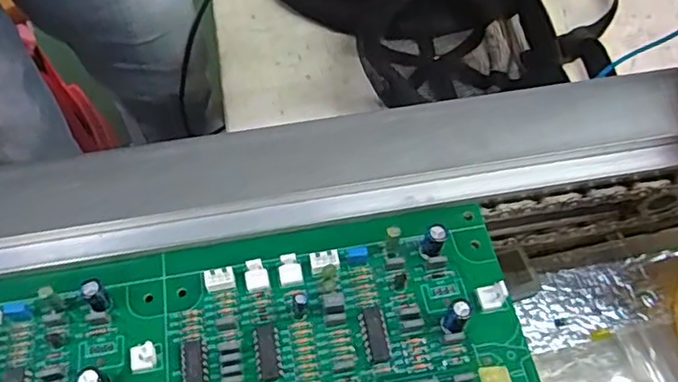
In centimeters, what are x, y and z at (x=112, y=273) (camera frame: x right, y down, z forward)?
(-8.5, 3.1, 22.4)

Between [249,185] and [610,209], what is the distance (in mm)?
153

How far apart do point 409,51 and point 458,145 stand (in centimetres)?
39.6

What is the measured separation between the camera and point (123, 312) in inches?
8.53

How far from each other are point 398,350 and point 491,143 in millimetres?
90

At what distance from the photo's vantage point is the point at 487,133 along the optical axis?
243mm

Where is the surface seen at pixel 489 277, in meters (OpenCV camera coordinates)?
(0.056, 0.032, 0.227)

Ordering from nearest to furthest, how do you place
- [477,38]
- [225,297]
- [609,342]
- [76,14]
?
1. [225,297]
2. [609,342]
3. [76,14]
4. [477,38]

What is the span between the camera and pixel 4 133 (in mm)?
533

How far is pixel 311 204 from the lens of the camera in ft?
0.770

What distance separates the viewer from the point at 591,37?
60.1 centimetres

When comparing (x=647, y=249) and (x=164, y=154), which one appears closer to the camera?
(x=164, y=154)

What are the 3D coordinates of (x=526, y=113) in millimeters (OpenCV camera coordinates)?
(75, -31, 247)

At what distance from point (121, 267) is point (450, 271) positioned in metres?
0.122

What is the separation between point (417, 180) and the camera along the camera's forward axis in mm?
238

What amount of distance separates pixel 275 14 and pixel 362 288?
47.3 centimetres

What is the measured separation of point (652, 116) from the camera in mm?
249

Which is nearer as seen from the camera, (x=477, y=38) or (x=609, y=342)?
(x=609, y=342)

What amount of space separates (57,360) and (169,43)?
0.487 metres

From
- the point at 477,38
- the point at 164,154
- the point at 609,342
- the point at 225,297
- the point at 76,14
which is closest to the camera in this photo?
the point at 225,297

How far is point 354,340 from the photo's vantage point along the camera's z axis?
211 millimetres

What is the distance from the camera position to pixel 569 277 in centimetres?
31.9

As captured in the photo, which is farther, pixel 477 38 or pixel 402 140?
pixel 477 38
